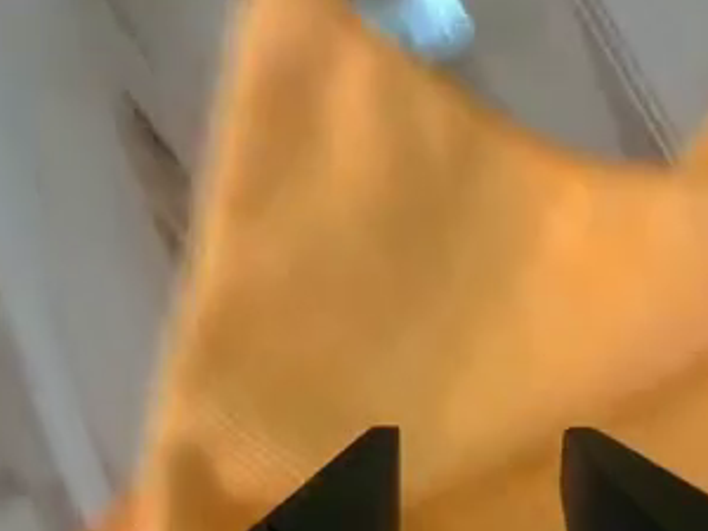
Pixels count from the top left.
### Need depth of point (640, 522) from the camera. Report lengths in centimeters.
About 7.3 cm.

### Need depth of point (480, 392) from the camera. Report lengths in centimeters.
About 18.2 cm.

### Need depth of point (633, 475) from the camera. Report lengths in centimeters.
About 8.3 cm.

